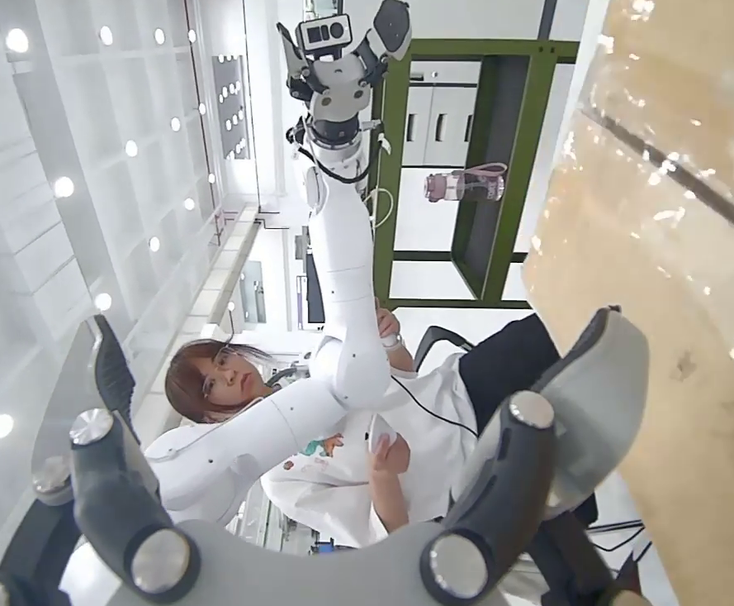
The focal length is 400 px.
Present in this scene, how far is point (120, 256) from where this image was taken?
5.072m

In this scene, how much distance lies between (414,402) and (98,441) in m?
0.827

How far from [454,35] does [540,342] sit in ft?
4.070

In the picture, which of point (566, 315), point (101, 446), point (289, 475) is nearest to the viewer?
point (101, 446)

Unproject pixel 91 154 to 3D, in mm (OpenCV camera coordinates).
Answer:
(-3536, -1902, 4556)

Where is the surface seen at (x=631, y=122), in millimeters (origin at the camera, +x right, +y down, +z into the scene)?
(109, -75, 166)

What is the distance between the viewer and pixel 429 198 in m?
1.100

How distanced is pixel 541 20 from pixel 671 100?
67.21 inches

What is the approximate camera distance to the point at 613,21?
0.170 metres

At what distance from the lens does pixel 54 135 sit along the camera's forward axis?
4.121m

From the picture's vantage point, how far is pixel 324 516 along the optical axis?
0.774 metres

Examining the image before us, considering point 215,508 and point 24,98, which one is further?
point 24,98

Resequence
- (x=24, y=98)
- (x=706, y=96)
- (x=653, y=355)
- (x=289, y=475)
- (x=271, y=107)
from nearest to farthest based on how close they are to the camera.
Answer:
(x=706, y=96), (x=653, y=355), (x=289, y=475), (x=24, y=98), (x=271, y=107)

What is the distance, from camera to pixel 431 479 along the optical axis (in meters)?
0.829

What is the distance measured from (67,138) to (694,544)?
5.869 metres

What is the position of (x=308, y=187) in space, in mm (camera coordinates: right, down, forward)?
(-86, -162, 542)

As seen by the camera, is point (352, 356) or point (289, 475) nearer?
point (352, 356)

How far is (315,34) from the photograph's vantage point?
0.469m

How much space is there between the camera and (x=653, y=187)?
0.516 feet

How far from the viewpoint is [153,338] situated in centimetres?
566.7

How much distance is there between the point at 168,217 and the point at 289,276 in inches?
87.05

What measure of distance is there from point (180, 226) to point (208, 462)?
672.9 cm

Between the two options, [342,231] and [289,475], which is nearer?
[342,231]
